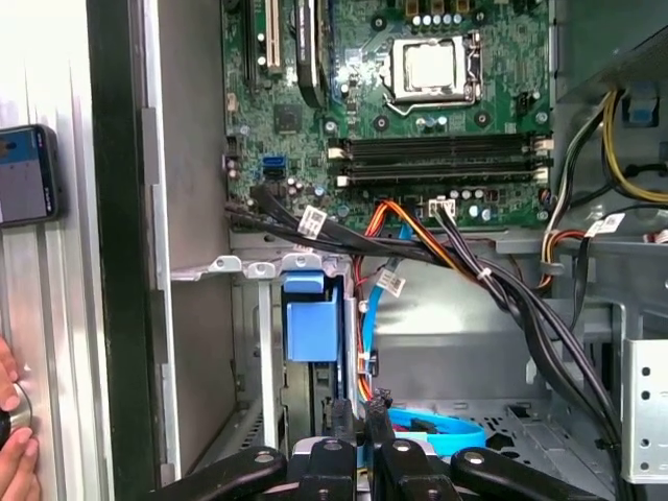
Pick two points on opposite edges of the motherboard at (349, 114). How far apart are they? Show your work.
Actual size ≈ 24.2 cm
Opposite edges: (225, 114), (549, 114)
Apparent size = 549 - 225 = 324 px
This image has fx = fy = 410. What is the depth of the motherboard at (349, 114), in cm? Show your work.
Depth = focal length · actual size / apparent size = 410 · 24.2 / 324 = 30.6 cm
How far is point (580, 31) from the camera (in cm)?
27.5
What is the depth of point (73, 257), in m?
0.352
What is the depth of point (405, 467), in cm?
10.2
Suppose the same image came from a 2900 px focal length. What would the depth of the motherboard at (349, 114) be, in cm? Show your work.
Depth = focal length · actual size / apparent size = 2900 · 24.2 / 324 = 216.6 cm
